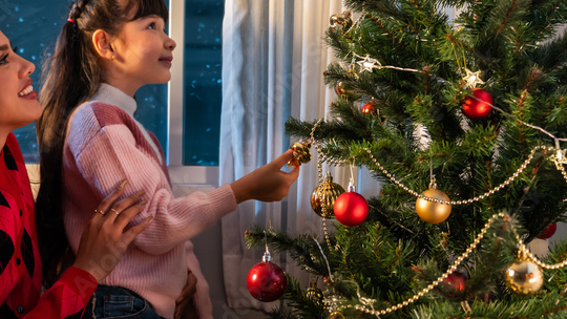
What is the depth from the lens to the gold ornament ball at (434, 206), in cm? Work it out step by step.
Edge pixels: (415, 205), (451, 205)
True span across the view: about 5.8 cm
Span in the image = 451 - 415 = 36 px
Focal length: about 680 px
Distance = focal length * true span / span in the image = 680 * 5.8 / 36 = 109.6 cm
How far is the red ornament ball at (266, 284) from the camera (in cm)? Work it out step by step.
Edge pixels: (246, 281), (287, 281)
True span across the view: about 7.8 cm
Span in the image = 287 - 246 = 41 px
Distance = focal length * true span / span in the image = 680 * 7.8 / 41 = 129.4 cm
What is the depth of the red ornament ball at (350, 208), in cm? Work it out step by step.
Edge pixels: (351, 190), (351, 226)
True span across the view: about 6.0 cm
Span in the image = 226 - 190 = 36 px
Distance = focal length * true span / span in the image = 680 * 6.0 / 36 = 113.3 cm
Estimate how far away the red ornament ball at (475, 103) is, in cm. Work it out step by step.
Edge pixels: (477, 87), (477, 119)
True span across the view: about 5.1 cm
Span in the image = 119 - 87 = 32 px
Distance = focal length * true span / span in the image = 680 * 5.1 / 32 = 108.4 cm
